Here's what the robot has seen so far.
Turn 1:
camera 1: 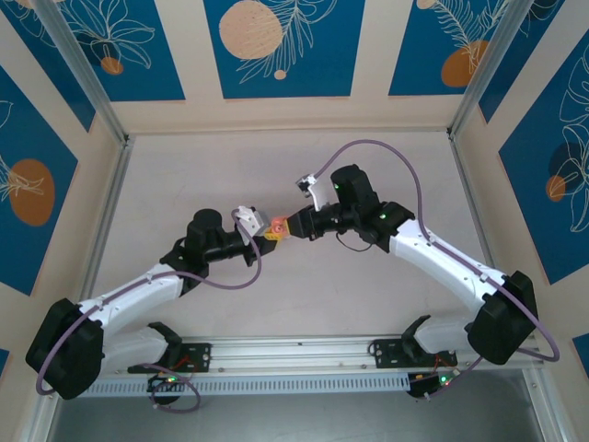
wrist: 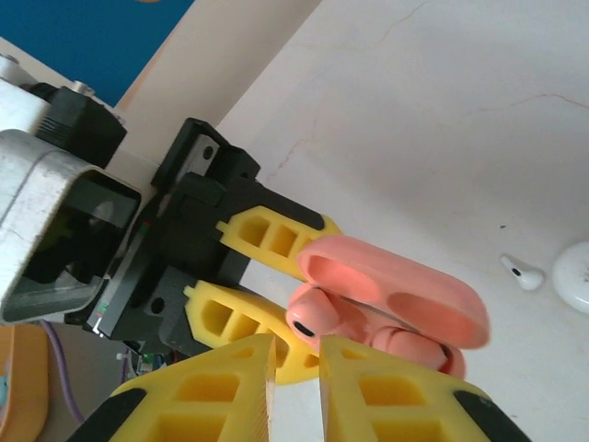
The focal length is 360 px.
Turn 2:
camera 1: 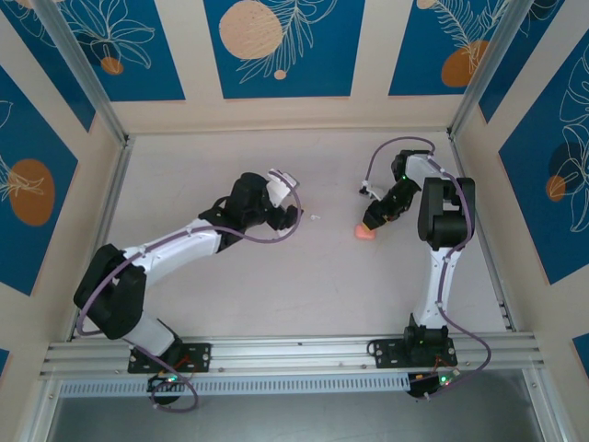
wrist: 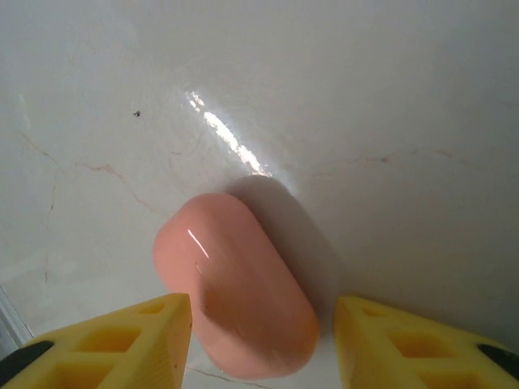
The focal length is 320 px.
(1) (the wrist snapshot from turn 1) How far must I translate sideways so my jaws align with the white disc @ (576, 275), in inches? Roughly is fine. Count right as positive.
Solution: 7
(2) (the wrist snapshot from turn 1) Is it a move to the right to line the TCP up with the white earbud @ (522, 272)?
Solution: Yep
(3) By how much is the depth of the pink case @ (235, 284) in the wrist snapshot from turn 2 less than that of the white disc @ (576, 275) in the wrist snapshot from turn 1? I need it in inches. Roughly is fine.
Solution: 6
